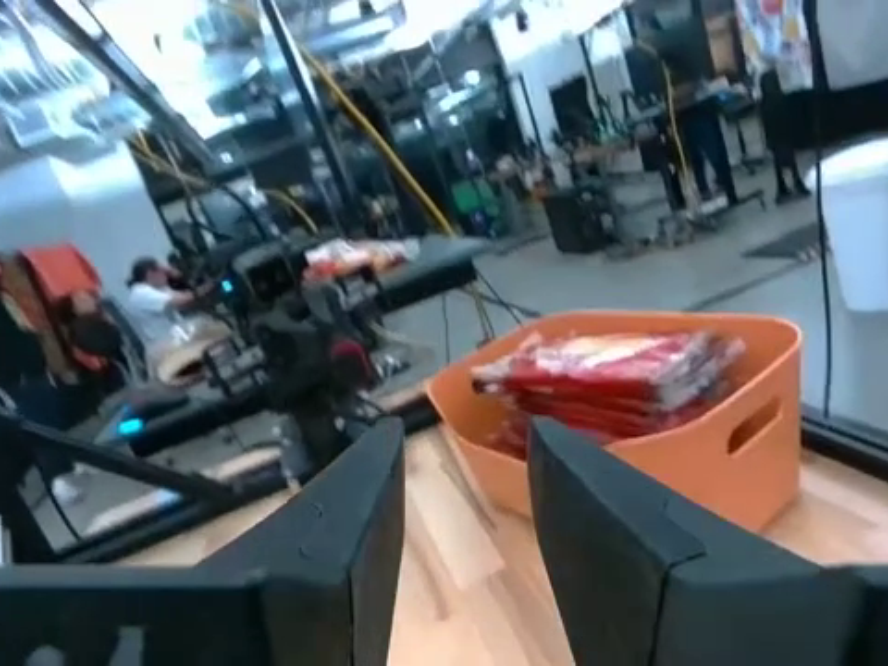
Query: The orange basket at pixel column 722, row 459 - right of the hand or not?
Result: yes
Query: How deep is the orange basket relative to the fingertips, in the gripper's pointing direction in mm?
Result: 209mm
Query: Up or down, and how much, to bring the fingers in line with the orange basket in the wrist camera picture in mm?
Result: 137mm down
